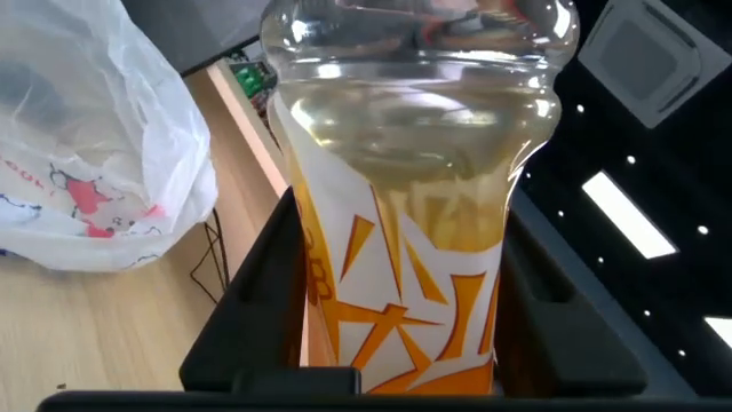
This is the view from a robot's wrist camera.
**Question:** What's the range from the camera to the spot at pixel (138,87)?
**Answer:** Around 40.9 cm.

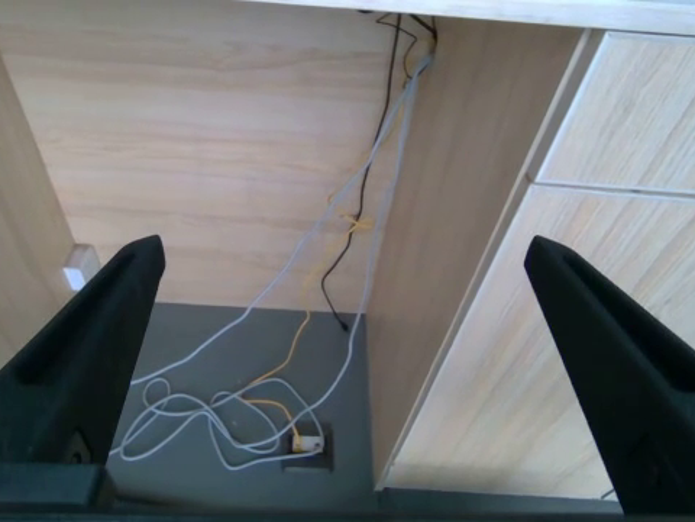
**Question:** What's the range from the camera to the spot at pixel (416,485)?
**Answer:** Around 92.9 cm.

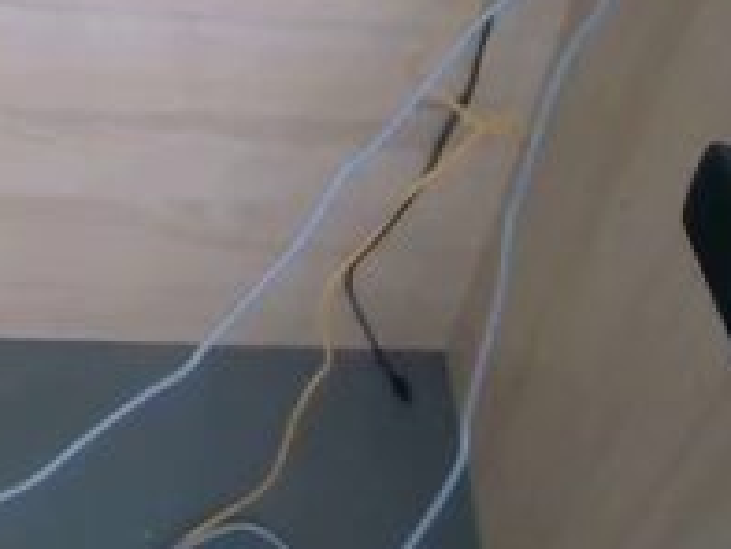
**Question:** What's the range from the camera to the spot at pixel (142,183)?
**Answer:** Around 111.8 cm.

